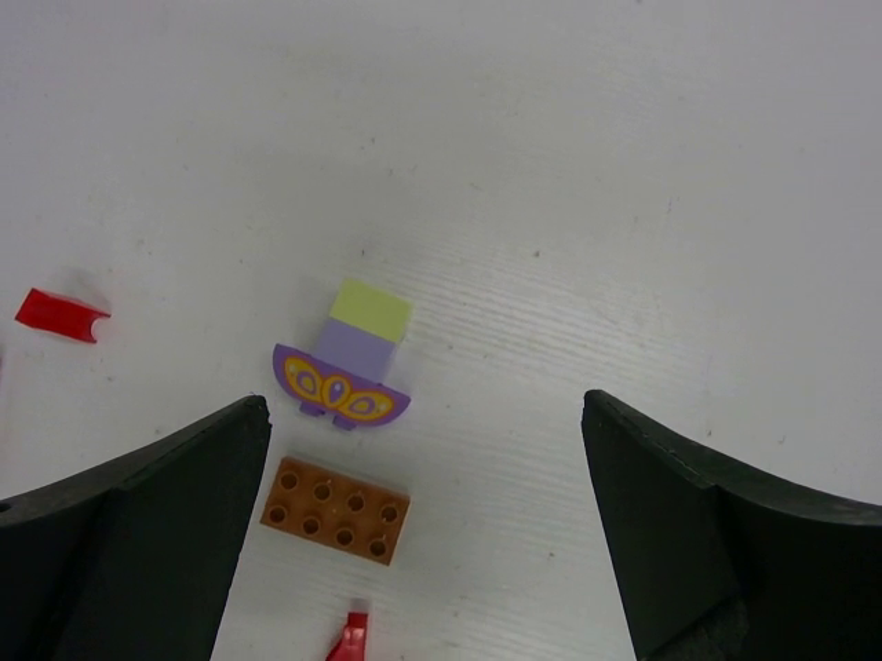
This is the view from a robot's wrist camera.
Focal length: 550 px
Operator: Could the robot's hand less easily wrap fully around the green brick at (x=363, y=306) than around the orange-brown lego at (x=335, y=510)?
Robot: No
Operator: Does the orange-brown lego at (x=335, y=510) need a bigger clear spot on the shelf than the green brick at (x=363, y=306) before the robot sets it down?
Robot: Yes
